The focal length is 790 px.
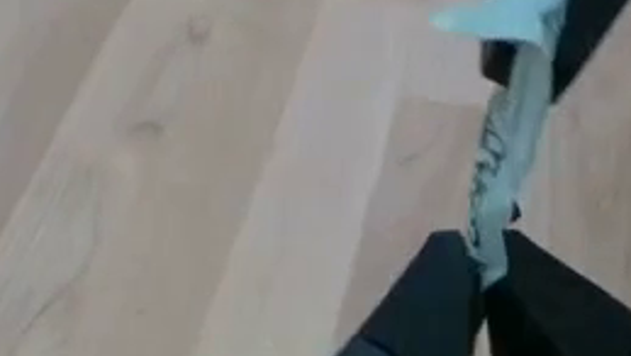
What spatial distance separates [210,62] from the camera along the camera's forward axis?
0.34 m

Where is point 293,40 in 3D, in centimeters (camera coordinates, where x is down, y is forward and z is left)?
(-6.0, 34.0, 0.9)

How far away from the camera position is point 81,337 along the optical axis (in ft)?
0.95

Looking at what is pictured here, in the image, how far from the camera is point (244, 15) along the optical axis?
0.35m

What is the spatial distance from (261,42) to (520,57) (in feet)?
0.88

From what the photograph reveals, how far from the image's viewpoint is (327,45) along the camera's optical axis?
0.34 meters

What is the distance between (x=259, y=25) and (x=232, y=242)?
104mm

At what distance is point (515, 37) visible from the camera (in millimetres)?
77

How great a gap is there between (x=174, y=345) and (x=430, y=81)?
13.9 cm

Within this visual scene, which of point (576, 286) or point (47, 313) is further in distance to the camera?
point (47, 313)

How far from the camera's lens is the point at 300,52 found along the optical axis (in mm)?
336

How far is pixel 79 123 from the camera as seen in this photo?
33.9 centimetres

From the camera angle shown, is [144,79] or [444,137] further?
[144,79]

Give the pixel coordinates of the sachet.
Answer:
[481, 237]

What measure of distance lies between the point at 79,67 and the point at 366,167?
0.14 metres

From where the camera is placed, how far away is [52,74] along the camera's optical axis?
1.168 ft

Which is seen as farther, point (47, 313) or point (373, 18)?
point (373, 18)

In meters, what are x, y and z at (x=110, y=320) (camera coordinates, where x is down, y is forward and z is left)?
(0.049, 0.290, 0.071)
